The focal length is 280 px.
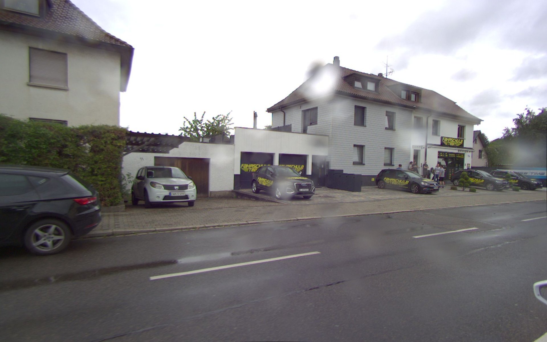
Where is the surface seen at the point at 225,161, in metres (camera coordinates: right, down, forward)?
(-2.97, -0.68, 16.51)

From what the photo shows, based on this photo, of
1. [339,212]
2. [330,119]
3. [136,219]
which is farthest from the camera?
[330,119]

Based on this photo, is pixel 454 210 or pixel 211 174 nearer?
pixel 454 210

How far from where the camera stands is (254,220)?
817 cm

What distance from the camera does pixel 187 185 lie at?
9670mm

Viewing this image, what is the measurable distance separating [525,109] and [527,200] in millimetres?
72704

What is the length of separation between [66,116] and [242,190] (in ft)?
28.3

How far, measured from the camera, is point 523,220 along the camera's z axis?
9.40m

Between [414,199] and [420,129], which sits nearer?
[414,199]

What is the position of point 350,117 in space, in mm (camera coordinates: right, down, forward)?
(5565, -3937, 20813)

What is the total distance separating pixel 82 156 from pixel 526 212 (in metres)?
15.8

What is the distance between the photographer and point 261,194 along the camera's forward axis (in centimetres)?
1382

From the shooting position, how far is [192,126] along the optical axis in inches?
1216

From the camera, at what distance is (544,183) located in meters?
27.5

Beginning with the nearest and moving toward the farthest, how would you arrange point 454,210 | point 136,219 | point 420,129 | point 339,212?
point 136,219, point 339,212, point 454,210, point 420,129

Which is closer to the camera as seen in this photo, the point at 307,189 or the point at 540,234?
the point at 540,234

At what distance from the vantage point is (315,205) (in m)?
11.0

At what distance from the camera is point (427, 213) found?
10.3m

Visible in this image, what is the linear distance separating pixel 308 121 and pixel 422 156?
37.6 feet

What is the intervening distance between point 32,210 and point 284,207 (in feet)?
22.8

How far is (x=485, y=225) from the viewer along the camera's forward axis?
8334 mm

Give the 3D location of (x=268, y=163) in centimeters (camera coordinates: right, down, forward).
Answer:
(-48, -62, 1820)

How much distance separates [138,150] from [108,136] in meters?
6.38
